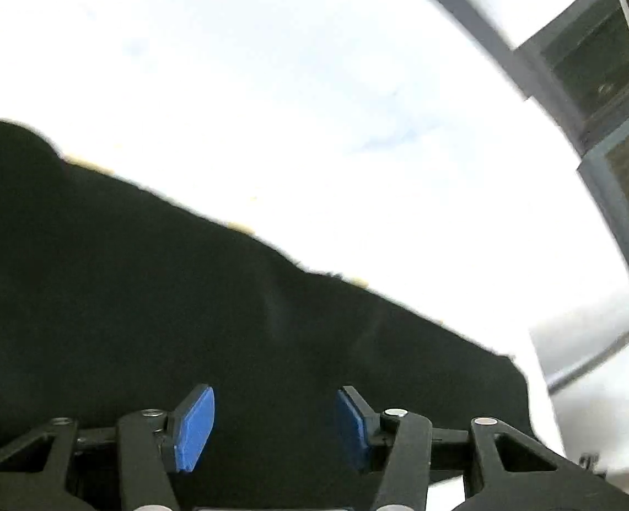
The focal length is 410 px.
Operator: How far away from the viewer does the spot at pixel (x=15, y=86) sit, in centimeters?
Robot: 31.1cm
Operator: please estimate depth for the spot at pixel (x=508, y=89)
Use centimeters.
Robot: 37.7cm
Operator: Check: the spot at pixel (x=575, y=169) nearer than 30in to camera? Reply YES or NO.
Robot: YES
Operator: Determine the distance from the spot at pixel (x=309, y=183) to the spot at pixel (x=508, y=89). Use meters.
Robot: 0.247m
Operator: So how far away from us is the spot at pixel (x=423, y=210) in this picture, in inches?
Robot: 20.0in
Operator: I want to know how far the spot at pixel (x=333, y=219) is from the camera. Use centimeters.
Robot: 50.4cm
